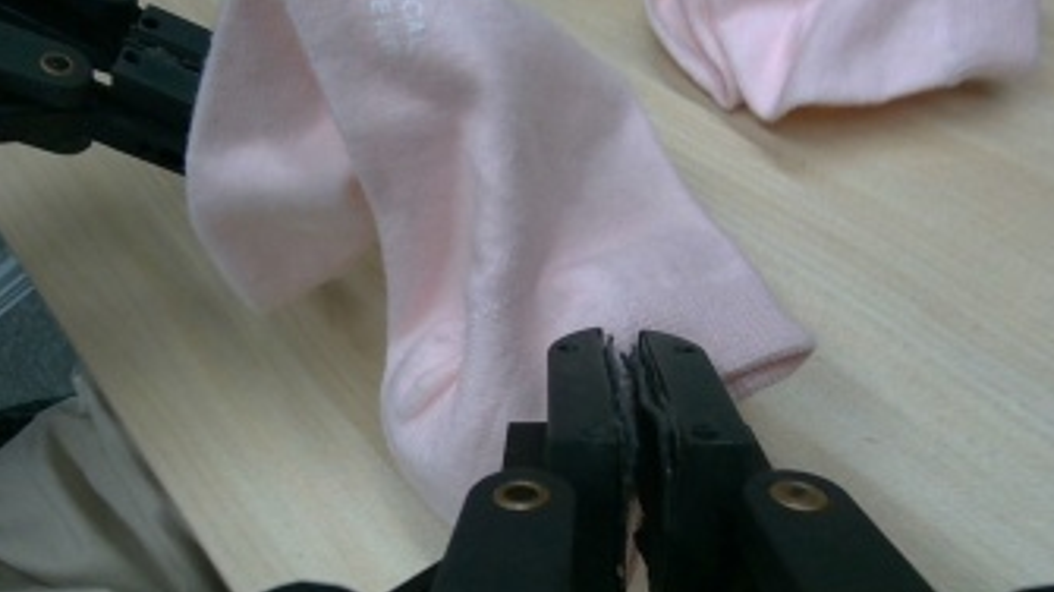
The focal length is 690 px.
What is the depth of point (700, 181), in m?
0.17
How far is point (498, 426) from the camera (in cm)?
10.1
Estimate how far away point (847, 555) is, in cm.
5.9
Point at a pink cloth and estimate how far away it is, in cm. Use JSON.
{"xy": [791, 39], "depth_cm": 16.7}
